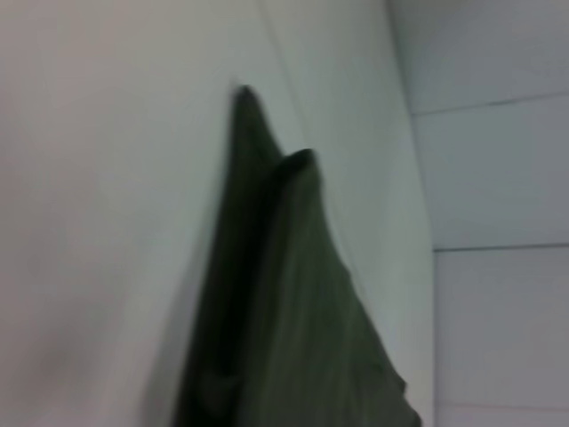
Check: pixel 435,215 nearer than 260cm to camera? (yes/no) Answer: Yes
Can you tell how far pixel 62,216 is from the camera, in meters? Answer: 0.173m
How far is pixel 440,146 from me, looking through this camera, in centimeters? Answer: 110.9cm
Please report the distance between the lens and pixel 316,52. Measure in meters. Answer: 0.480m
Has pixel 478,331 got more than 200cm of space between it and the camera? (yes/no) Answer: No
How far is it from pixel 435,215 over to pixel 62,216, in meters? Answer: 1.159m
